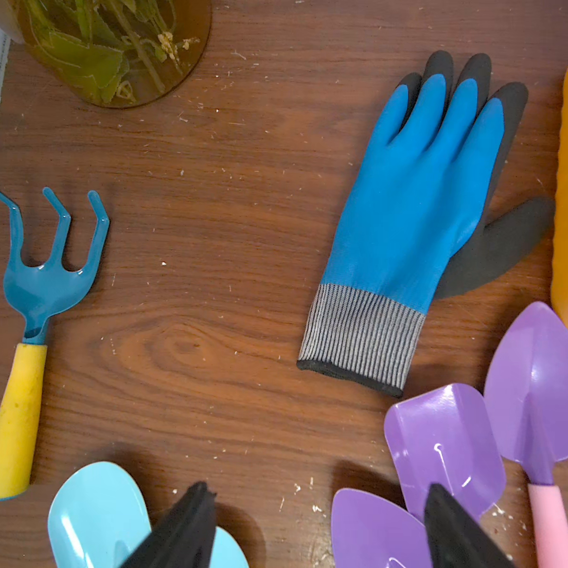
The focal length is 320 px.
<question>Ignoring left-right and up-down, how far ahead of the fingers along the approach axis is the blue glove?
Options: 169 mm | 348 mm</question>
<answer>169 mm</answer>
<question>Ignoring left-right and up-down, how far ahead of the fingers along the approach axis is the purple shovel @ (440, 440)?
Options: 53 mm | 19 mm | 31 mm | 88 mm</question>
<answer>88 mm</answer>
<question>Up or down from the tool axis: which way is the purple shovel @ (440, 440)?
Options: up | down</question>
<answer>down</answer>
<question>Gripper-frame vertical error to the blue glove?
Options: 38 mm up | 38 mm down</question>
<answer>38 mm up</answer>
